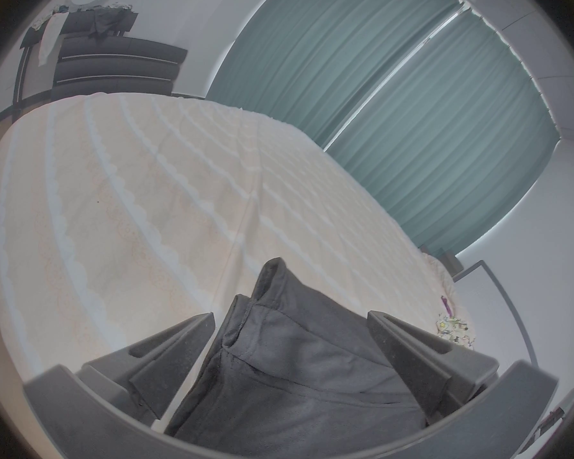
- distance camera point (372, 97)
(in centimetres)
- 107.4cm.
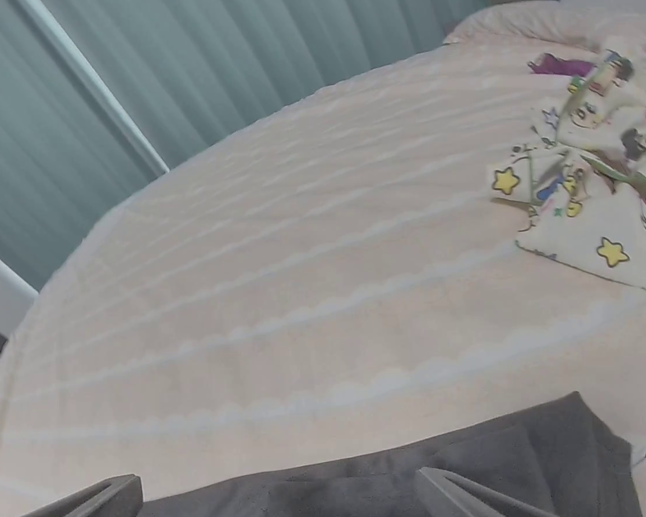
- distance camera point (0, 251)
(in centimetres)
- 140.3cm.
